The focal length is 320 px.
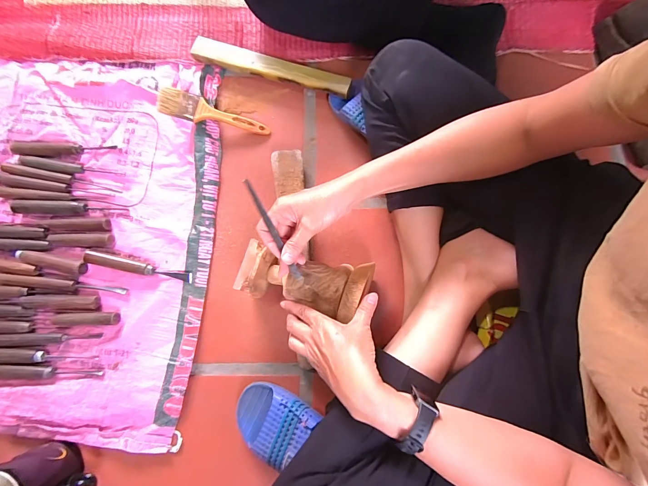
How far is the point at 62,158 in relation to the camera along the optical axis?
0.541 metres

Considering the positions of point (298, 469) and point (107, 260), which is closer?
point (298, 469)

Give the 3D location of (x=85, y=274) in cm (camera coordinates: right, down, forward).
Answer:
(-37.6, 5.0, 50.8)

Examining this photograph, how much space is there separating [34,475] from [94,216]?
1.167 ft

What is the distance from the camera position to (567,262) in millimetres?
375

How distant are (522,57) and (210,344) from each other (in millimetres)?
725

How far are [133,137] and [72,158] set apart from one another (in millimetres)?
106

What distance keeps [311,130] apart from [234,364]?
0.407 m

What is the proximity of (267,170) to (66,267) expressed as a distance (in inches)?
13.86

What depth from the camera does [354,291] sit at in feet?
1.354

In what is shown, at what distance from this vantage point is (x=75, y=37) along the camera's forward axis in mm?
578

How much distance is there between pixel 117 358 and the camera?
487mm

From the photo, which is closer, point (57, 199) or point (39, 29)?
point (57, 199)

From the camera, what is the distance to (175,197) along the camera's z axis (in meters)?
0.534

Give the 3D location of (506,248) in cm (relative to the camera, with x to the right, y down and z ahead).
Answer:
(23.3, 0.7, 41.2)

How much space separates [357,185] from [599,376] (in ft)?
0.929

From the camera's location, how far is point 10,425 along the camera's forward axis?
1.499 feet

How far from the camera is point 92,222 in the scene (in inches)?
20.60

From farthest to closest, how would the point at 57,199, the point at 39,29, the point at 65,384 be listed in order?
the point at 39,29, the point at 57,199, the point at 65,384

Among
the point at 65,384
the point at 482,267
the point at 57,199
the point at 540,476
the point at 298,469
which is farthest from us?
the point at 57,199

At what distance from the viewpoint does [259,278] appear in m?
0.451

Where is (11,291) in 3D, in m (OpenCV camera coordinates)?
(-0.484, 0.076, 0.498)

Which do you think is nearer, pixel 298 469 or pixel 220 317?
pixel 298 469
